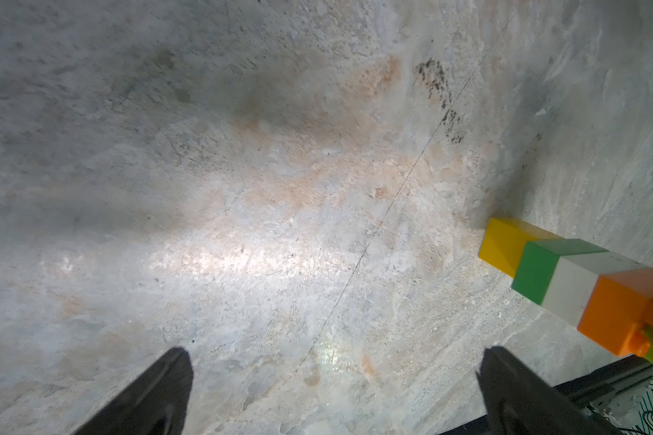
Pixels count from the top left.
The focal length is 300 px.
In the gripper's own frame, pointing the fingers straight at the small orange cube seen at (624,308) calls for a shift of 0.142 m right and 0.026 m down.
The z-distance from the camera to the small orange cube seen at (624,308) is 0.145 m.
